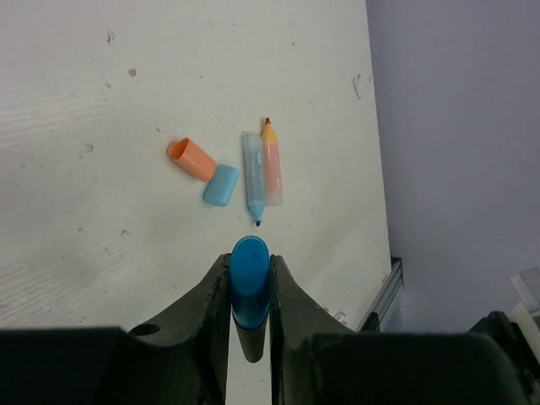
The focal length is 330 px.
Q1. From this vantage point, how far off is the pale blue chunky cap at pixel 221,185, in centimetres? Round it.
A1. 32 cm

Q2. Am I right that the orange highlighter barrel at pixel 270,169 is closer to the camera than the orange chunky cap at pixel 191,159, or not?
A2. no

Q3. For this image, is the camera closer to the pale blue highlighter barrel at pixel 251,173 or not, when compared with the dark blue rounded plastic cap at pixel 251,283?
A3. no

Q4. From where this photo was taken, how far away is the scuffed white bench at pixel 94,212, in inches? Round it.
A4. 9 in

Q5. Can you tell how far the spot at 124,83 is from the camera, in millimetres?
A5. 252 mm

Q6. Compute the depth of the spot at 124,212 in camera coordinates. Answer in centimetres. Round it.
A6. 26 cm

